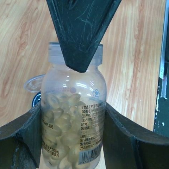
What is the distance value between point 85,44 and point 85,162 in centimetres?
7.9

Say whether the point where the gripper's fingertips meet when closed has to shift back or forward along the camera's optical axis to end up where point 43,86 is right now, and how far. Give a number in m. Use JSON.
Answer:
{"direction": "back", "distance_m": 0.042}

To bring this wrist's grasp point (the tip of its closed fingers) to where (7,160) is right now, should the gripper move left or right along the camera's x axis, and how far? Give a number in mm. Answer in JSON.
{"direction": "left", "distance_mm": 19}

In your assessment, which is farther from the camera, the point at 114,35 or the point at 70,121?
the point at 114,35

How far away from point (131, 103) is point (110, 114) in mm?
286

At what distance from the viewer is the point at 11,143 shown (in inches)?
2.35

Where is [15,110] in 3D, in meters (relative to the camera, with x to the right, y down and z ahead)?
(-0.156, 0.058, 0.335)

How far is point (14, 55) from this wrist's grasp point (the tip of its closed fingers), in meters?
0.290

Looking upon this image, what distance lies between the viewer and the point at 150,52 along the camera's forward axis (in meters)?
0.427

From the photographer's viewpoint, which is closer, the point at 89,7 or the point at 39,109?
the point at 89,7

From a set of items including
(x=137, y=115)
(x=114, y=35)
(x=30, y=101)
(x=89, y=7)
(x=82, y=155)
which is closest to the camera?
(x=89, y=7)

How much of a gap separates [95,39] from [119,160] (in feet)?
0.226

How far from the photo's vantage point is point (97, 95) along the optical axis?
0.103 m

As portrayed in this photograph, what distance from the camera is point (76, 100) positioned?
9.7cm

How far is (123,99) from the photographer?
0.378 m

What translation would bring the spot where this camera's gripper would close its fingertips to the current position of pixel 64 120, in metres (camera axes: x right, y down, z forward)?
(-0.002, 0.005, -0.050)

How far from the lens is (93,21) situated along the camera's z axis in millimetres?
82

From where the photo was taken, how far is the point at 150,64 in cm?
41.7

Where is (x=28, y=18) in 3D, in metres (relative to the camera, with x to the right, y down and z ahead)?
(-0.153, -0.178, 0.404)

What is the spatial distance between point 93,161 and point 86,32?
0.089 m

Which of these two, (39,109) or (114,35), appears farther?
(114,35)

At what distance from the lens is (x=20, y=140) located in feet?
0.229

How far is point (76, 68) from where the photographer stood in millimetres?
87

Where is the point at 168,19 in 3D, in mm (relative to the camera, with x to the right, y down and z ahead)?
(247, -192, 465)

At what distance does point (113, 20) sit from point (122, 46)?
8.1 centimetres

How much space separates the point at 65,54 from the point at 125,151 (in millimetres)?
60

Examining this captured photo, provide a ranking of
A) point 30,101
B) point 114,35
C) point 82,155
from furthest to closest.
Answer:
point 114,35 > point 30,101 > point 82,155
